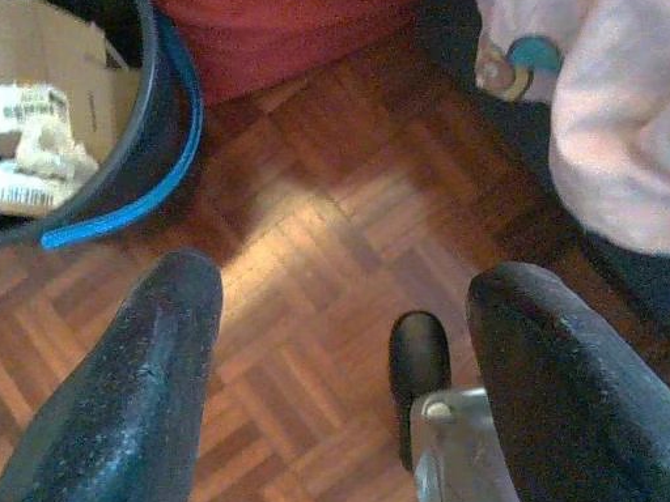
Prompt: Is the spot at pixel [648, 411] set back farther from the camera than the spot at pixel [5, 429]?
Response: No

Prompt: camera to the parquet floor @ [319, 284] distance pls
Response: 663 millimetres

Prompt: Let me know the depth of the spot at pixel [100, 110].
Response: 526 millimetres

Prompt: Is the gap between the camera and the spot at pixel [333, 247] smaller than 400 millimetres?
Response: No

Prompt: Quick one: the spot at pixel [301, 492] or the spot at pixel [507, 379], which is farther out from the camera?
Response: The spot at pixel [301, 492]

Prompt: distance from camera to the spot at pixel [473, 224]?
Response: 669 millimetres

